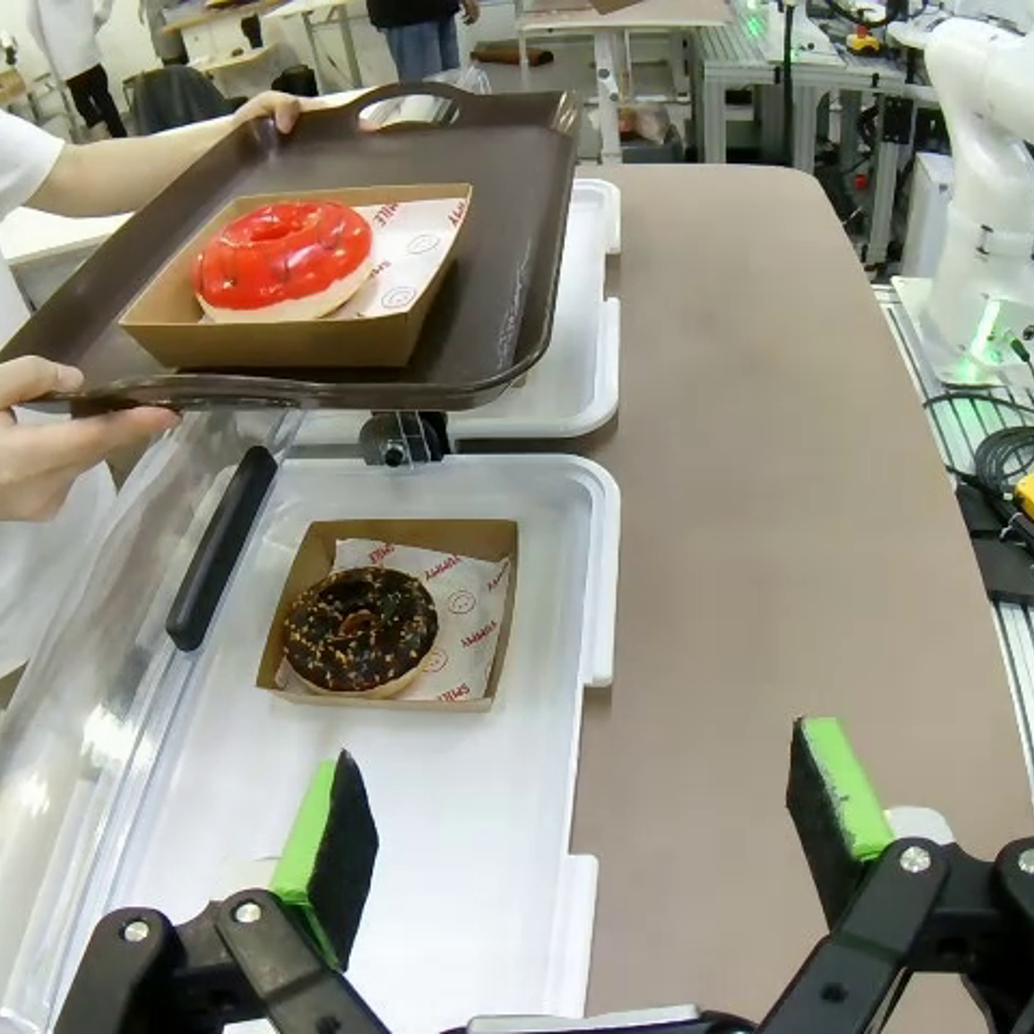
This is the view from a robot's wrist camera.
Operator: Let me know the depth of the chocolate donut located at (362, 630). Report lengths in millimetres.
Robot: 450 mm
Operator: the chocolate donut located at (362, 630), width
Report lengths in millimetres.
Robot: 91 mm
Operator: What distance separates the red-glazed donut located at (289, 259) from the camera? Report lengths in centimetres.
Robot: 33.9 cm
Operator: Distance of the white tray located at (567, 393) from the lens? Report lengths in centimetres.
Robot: 61.5 cm
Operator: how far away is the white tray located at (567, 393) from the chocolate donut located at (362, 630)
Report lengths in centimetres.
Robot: 27.0 cm
